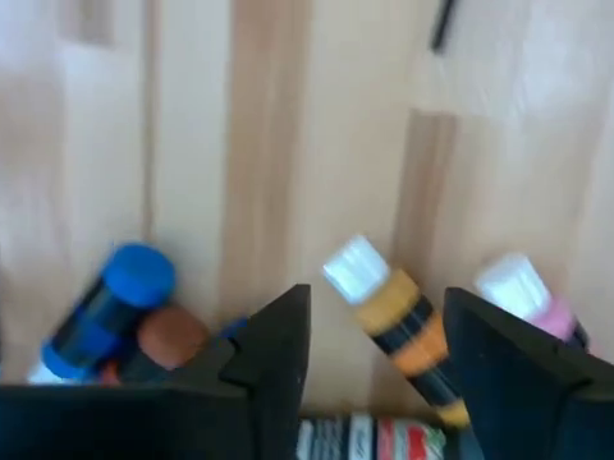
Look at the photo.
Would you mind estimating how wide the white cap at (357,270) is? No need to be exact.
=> Measured across, the white cap at (357,270) comes to 1 inch.
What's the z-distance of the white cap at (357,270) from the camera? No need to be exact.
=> As far as I can tell, the white cap at (357,270) is 8 inches from the camera.
